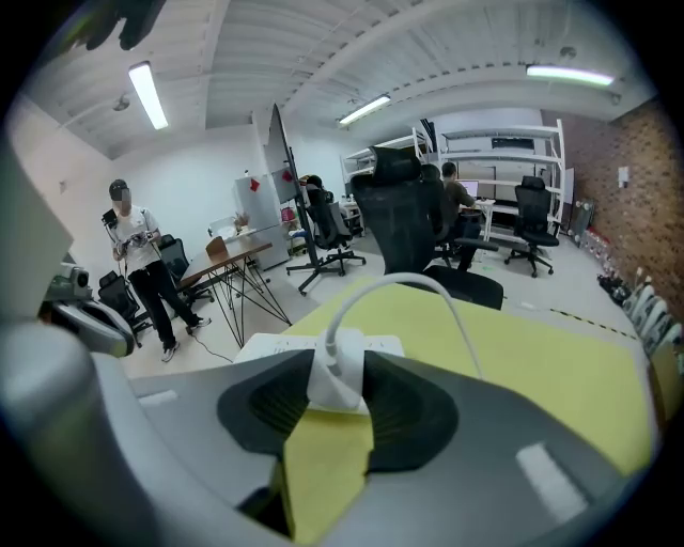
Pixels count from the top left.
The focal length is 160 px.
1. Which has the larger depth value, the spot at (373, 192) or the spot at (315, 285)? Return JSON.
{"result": "spot at (315, 285)"}
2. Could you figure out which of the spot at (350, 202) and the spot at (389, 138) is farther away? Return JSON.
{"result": "spot at (389, 138)"}
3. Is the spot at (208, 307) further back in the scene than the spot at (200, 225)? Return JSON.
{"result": false}
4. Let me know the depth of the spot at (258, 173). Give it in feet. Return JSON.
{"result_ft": 8.0}
